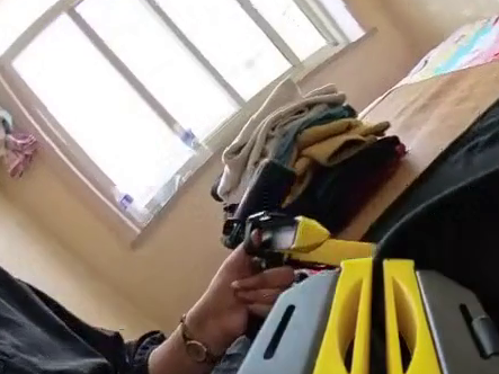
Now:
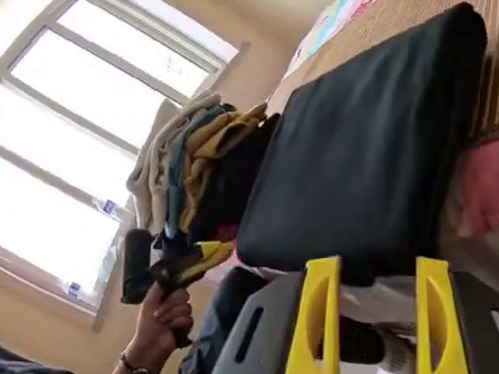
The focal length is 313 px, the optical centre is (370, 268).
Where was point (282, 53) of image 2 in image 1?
[407, 53]
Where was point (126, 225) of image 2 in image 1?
[198, 161]
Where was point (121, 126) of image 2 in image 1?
[225, 63]
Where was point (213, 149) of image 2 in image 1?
[325, 155]
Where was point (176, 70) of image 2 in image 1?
[293, 24]
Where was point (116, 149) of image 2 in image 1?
[215, 85]
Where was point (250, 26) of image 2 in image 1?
[384, 14]
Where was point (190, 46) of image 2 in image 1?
[319, 12]
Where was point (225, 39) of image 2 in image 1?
[355, 18]
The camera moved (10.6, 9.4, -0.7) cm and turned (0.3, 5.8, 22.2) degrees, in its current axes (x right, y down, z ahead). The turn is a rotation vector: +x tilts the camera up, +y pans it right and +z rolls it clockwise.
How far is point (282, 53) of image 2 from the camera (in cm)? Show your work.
In image 1: (407, 53)
Lens distortion: too large to triangulate
Estimated depth ≈ 188.4 cm
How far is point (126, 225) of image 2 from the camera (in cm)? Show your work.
In image 1: (198, 161)
Lens distortion: too large to triangulate
Estimated depth ≈ 143.0 cm
